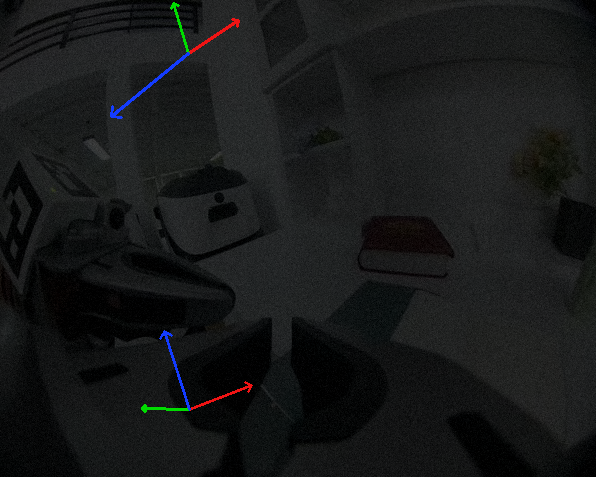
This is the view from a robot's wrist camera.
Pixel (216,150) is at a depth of 4324 mm.
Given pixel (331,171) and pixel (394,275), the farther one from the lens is pixel (331,171).
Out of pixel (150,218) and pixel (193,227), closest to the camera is pixel (193,227).
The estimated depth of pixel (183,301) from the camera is 86 mm.
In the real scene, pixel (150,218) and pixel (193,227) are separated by 805 mm, point to point.
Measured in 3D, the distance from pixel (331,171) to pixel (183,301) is 739 mm.
